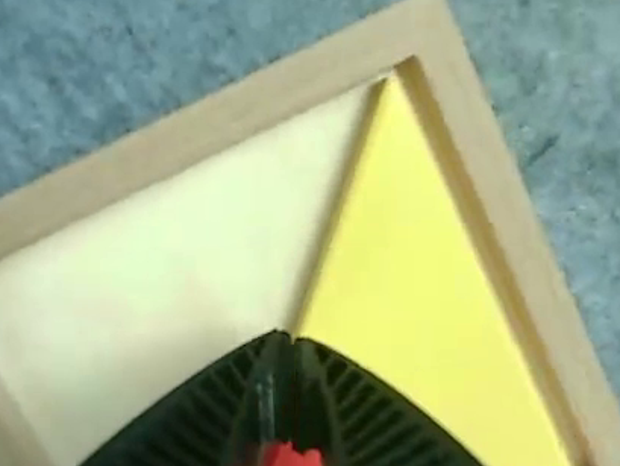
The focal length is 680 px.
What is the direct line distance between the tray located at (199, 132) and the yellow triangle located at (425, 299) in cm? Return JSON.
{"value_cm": 5.5}
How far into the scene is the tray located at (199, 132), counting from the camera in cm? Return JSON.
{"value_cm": 13.0}
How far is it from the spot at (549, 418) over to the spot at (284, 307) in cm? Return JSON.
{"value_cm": 6.0}
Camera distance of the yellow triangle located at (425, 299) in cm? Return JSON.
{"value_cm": 13.6}
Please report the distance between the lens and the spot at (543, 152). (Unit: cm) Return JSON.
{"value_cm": 14.3}
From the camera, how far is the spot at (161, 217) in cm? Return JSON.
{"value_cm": 13.7}
